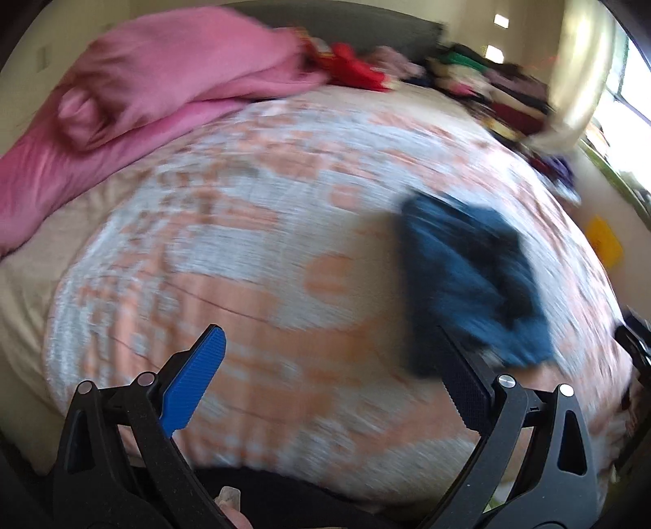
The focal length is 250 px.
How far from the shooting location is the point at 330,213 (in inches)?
11.19

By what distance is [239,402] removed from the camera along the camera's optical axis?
6.30 inches

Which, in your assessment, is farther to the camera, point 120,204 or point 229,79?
point 229,79

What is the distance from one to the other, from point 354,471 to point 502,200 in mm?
488

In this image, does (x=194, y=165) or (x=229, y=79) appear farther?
(x=229, y=79)

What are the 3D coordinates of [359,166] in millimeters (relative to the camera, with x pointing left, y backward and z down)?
(-53, -358, -141)

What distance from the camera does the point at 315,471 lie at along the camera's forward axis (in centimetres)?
14.7

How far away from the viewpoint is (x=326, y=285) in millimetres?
222

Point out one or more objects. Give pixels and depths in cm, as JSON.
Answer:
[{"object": "pants", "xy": [467, 277], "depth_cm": 18.0}]

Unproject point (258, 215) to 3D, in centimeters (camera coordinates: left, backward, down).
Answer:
(7.4, -27.1, -5.0)

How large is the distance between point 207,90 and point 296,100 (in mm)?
260

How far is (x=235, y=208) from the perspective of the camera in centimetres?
27.4

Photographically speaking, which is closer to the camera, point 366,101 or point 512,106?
point 366,101

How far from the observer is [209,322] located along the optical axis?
0.186m

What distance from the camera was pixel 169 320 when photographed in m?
0.181

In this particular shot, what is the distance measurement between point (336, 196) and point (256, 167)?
0.392 feet

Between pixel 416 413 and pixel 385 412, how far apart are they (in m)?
0.027

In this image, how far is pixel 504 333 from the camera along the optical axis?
158mm
